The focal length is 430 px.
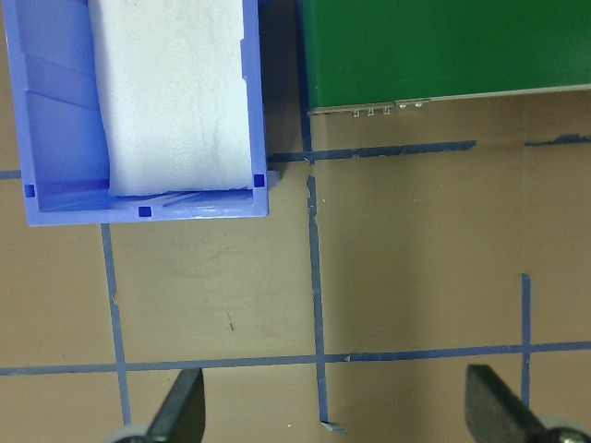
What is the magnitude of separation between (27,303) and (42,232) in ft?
0.296

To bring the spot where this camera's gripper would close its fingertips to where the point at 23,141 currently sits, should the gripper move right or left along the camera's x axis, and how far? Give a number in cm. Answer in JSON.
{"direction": "left", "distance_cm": 23.6}

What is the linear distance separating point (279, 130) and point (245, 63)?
14.4 centimetres

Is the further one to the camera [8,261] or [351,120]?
[8,261]

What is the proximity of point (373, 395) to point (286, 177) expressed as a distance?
27.9 centimetres

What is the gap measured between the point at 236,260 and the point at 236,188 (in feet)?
0.300

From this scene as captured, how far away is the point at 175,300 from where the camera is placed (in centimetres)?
50.5

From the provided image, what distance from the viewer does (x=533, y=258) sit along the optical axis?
48.6 cm

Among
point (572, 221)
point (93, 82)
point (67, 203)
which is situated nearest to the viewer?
point (67, 203)

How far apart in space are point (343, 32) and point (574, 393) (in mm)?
487

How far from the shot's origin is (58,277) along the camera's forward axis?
505 millimetres

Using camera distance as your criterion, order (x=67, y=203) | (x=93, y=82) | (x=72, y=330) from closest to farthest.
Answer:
(x=67, y=203), (x=93, y=82), (x=72, y=330)

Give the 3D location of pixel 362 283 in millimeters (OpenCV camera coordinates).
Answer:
(74, 70, 495)

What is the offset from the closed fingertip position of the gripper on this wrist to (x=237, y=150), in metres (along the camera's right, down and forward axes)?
(-0.075, -0.133, 0.288)

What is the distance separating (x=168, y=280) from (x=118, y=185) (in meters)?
0.123

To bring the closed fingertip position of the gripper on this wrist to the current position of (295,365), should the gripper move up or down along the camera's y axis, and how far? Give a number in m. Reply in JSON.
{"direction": "down", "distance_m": 0.112}

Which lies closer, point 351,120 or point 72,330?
point 351,120

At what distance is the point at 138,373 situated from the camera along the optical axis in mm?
519

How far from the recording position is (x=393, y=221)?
0.484 meters

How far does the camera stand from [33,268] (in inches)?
19.87

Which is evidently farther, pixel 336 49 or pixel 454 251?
pixel 454 251

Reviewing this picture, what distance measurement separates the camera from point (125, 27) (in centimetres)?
43.5

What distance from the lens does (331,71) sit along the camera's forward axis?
395 mm

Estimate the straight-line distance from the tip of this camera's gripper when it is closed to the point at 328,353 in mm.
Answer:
362

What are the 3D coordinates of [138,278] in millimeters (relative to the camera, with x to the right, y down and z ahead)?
(-188, 65, 502)

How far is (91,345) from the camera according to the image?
516 millimetres

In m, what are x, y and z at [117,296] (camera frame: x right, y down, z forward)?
(-0.213, 0.087, 0.506)
